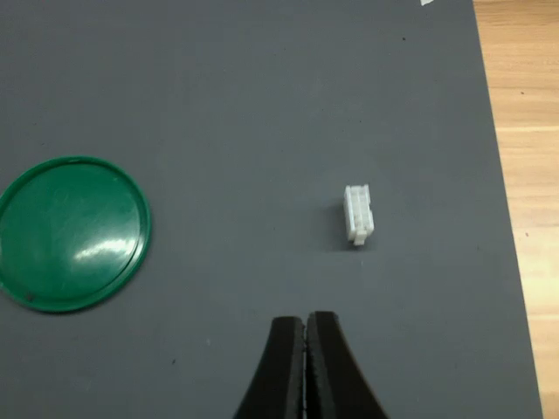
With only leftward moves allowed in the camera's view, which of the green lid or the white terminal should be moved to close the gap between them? the white terminal
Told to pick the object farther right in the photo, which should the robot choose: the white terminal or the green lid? the white terminal
